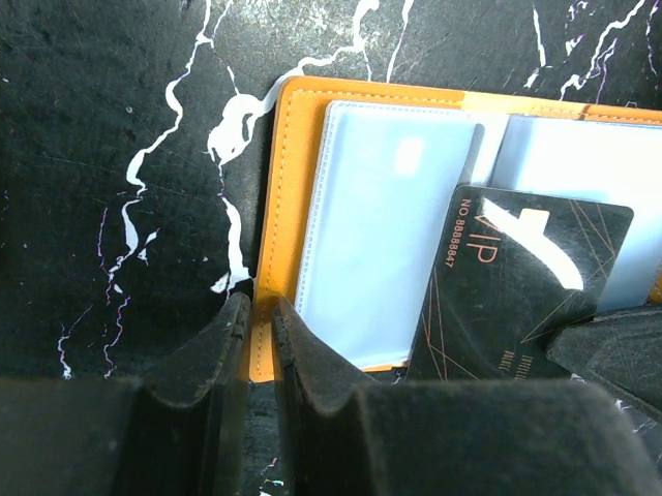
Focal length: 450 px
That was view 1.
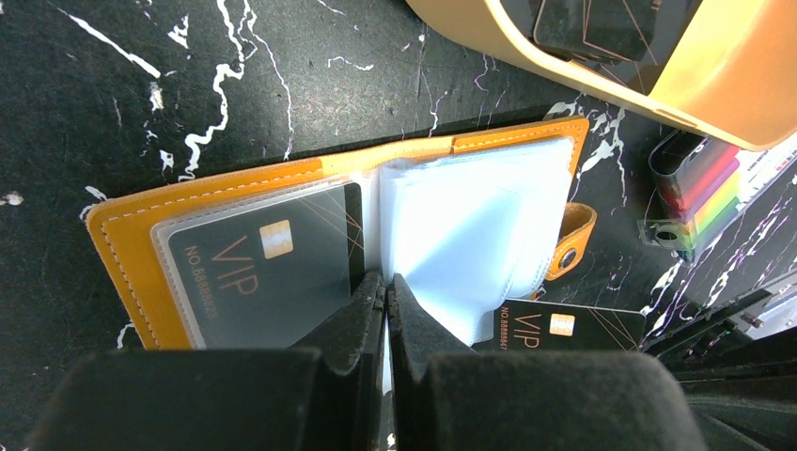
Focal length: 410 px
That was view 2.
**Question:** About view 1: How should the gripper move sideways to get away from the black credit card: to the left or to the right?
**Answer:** Left

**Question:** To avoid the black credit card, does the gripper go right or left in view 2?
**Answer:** Left

